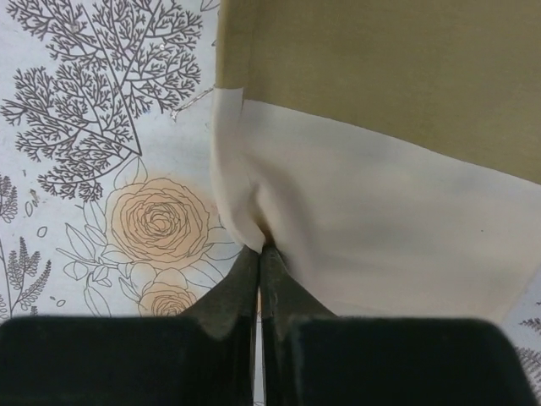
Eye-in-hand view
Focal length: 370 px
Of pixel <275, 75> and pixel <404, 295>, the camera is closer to pixel <275, 75>.
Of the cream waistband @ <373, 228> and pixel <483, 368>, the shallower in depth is pixel <483, 368>.
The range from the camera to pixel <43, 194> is thirteen centimetres.
